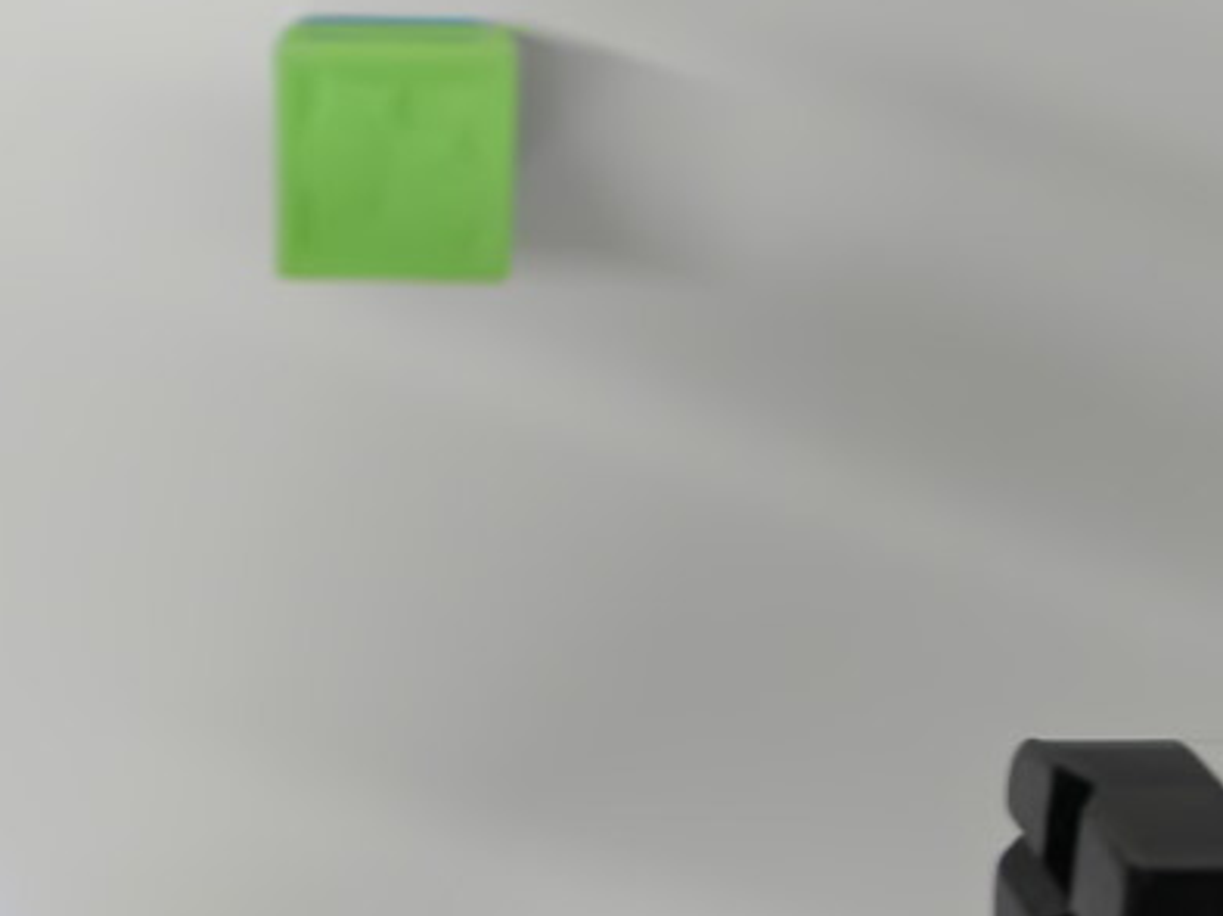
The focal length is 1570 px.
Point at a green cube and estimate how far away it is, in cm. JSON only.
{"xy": [398, 113], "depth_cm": 35.2}
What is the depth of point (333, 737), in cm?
50.9
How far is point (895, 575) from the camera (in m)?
0.492
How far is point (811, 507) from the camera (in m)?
0.485
